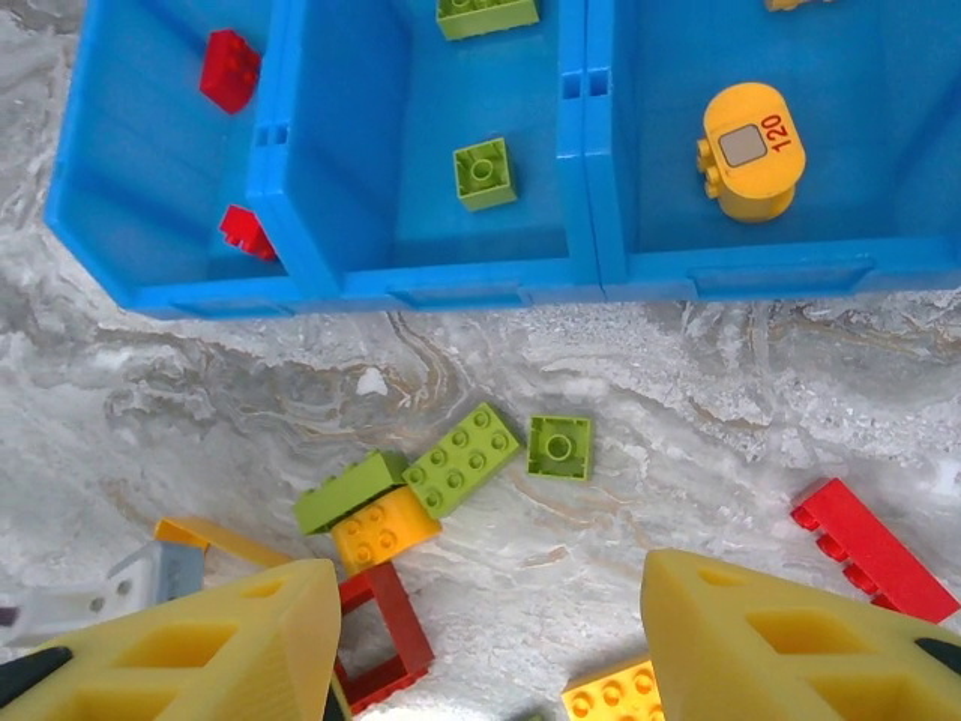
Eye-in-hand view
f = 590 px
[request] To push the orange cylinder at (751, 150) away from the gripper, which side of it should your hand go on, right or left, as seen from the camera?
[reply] left
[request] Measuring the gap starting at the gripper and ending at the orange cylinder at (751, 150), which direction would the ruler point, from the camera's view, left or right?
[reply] right
